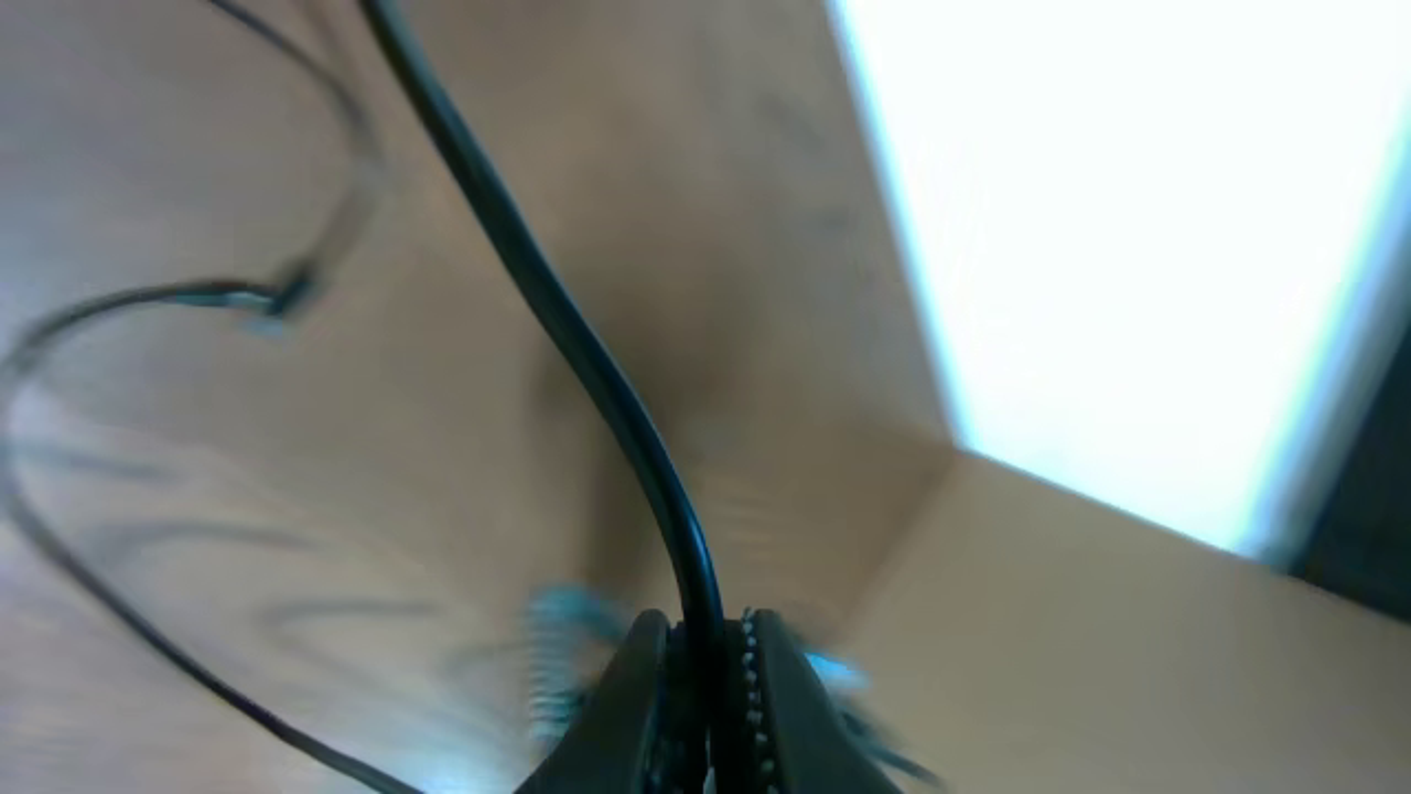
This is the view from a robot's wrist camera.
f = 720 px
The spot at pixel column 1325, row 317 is 346 millimeters above the work surface.
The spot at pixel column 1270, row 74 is 284 millimeters above the work surface.
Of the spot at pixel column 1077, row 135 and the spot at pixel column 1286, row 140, the spot at pixel column 1077, row 135 is lower.
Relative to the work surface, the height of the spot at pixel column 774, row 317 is 0 millimeters.
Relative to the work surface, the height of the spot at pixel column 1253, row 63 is 275 millimeters.
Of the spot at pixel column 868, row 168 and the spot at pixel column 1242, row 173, the spot at pixel column 1242, row 173 is higher.
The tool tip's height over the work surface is 337 millimeters.
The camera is 387 millimeters above the work surface.
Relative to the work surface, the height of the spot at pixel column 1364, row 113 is 330 millimeters.
